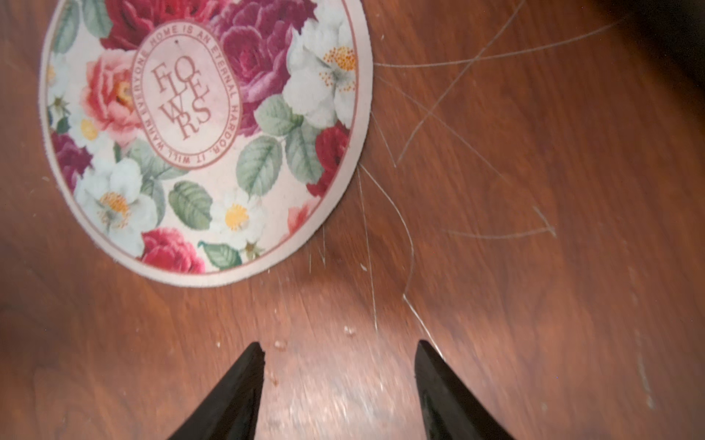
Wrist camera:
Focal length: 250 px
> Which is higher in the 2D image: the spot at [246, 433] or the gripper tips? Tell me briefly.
In the 2D image, the gripper tips appear higher than the spot at [246, 433].
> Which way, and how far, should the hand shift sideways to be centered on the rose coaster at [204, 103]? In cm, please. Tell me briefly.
Something like 7.0 cm to the left.
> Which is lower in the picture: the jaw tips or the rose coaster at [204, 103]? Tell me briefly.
The jaw tips are lower in the picture.
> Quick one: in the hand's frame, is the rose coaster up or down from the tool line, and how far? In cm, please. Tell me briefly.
8.0 cm up in the wrist view.
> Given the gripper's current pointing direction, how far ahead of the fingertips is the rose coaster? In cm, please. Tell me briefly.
Roughly 7.0 cm ahead of the tips.
